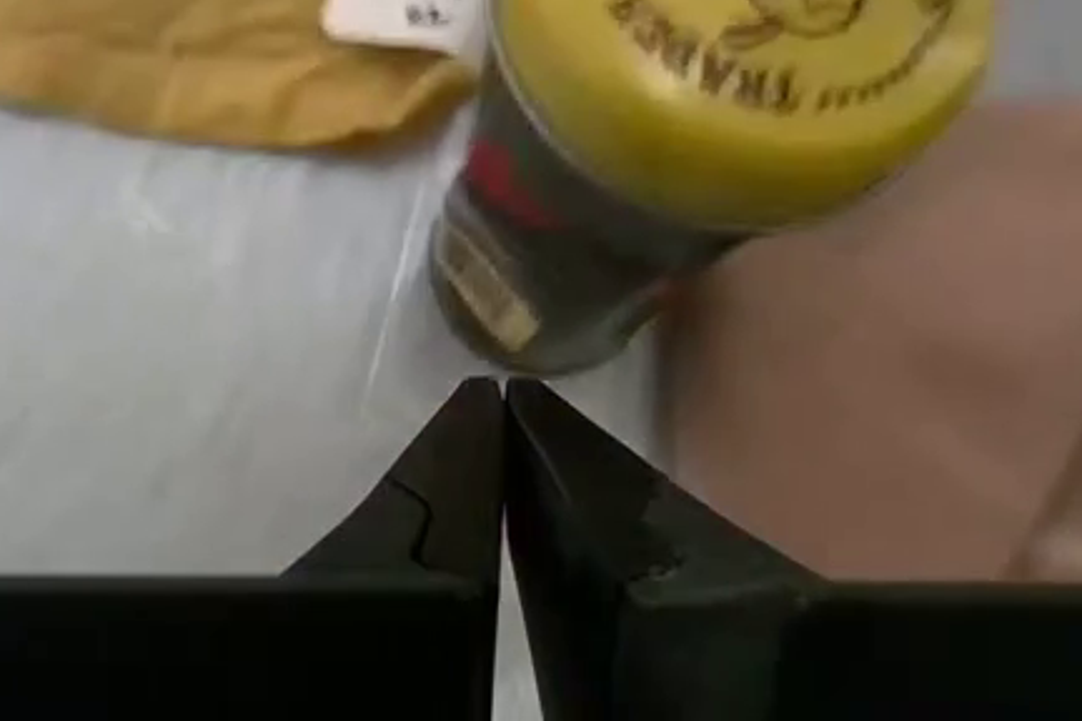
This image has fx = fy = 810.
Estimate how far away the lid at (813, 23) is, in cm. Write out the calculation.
Actual span ≈ 4.7 cm
Edges: (497, 23), (990, 23)
Apparent span = 990 - 497 = 493 px
Depth = focal length × actual span / apparent span = 810 × 4.7 / 493 = 7.7 cm
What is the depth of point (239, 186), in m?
0.180
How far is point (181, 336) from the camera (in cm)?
17.0
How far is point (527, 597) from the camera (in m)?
0.089
